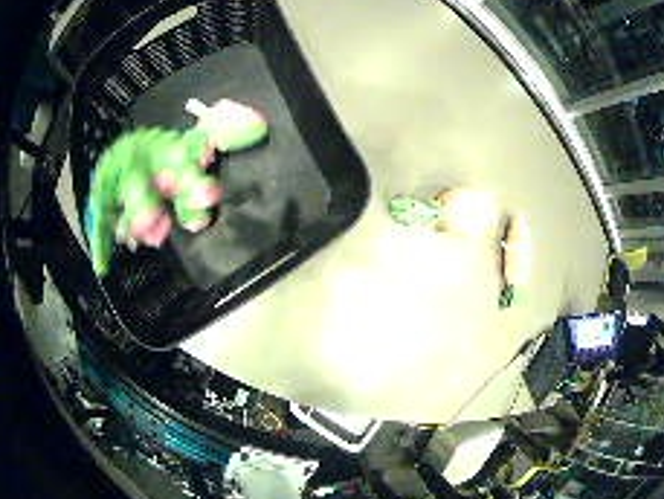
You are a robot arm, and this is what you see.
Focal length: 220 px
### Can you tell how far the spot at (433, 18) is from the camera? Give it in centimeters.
29.5 cm

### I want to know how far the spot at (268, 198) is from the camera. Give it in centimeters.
30.4 cm

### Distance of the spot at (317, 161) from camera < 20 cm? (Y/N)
N

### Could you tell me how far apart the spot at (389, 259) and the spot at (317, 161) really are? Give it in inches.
7.5 in

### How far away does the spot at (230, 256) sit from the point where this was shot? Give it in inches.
12.0 in

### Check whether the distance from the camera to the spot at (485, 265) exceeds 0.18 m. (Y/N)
Y

